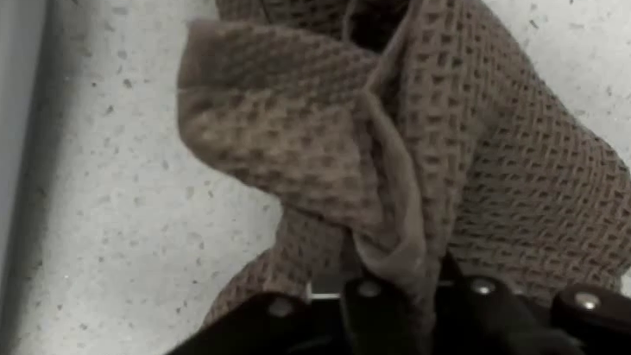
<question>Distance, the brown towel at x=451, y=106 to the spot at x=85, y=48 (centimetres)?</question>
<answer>11.6 centimetres.</answer>
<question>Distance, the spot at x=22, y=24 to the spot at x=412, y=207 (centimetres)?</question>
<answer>11.7 centimetres.</answer>
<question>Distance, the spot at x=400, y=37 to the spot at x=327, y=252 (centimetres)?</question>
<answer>5.0 centimetres.</answer>
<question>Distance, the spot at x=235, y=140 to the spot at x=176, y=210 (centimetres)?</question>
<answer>7.8 centimetres.</answer>
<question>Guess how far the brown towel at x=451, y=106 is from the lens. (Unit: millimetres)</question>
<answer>133 millimetres.</answer>
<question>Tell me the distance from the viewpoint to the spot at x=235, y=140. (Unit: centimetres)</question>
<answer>14.0 centimetres.</answer>
